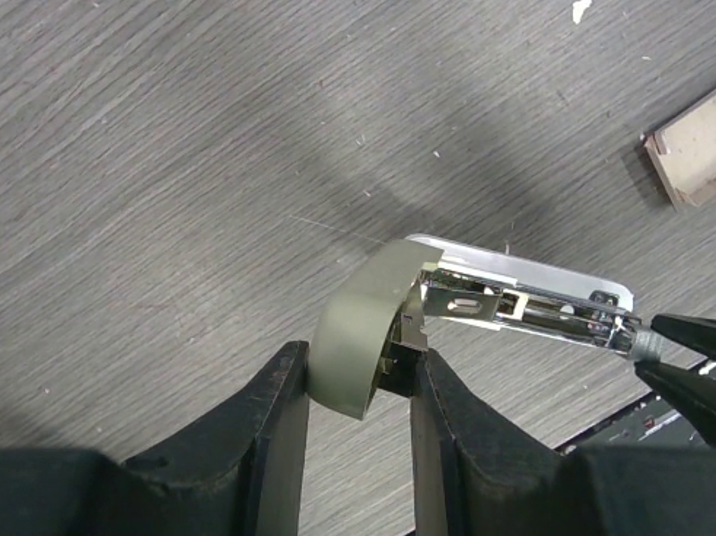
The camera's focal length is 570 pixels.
When the spot at [636, 414] and the spot at [18, 517] are compared by camera distance, the farther is the spot at [636, 414].
The vector from the spot at [174, 174] to the spot at [343, 258] has a length of 8 centimeters.
The spot at [187, 185] sits 24 centimeters from the camera.
